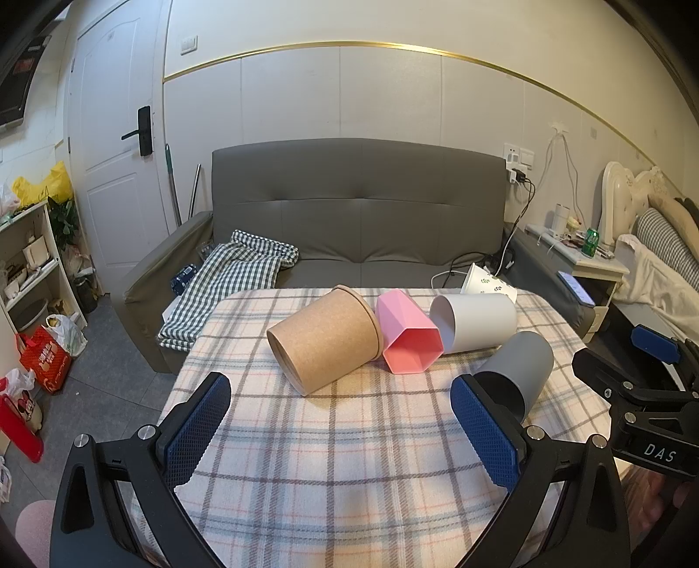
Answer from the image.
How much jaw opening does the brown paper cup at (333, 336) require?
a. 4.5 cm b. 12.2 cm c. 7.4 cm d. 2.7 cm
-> c
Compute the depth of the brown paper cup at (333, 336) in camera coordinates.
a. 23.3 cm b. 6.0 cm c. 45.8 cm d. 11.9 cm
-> a
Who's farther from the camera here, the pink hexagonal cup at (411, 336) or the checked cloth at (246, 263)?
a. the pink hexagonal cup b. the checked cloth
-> b
